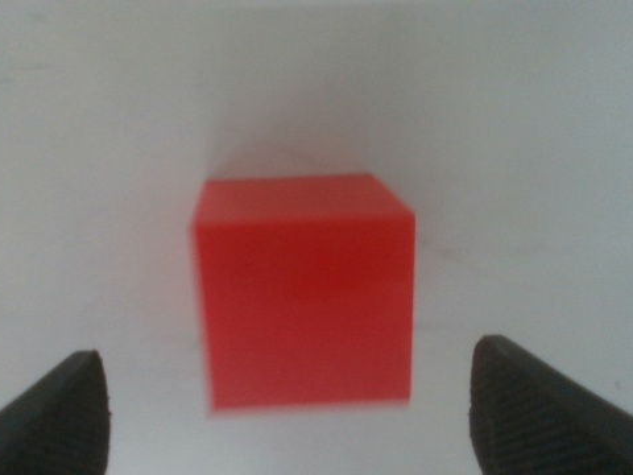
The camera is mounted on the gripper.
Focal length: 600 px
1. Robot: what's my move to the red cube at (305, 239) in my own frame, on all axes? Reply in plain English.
Roughly 0.2 centimeters to the right, 2.4 centimeters up and 2.3 centimeters forward.
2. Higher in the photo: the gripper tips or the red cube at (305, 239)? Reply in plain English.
In the photo, the red cube at (305, 239) appears higher than the gripper tips.
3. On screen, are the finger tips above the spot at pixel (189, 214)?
No.
